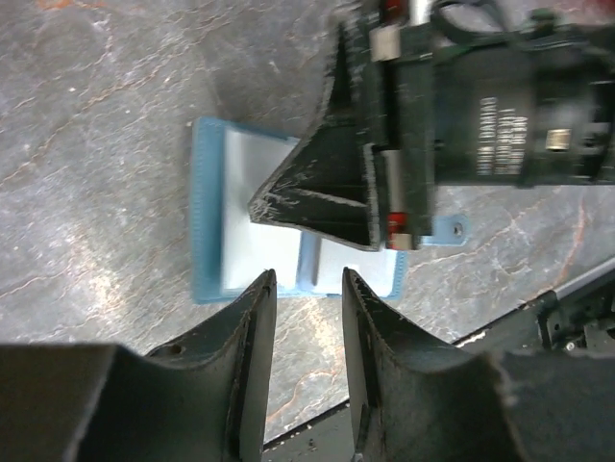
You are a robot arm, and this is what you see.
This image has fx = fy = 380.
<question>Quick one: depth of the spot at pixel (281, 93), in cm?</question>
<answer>24.3 centimetres</answer>
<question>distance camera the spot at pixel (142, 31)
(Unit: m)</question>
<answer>0.214 metres</answer>
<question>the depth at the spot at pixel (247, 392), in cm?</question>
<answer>7.8 centimetres</answer>
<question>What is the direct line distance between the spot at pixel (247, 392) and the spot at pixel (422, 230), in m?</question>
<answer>0.099 metres</answer>
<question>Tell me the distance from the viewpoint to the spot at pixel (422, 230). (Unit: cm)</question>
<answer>15.2 centimetres</answer>
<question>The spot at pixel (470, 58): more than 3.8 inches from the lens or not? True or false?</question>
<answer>true</answer>
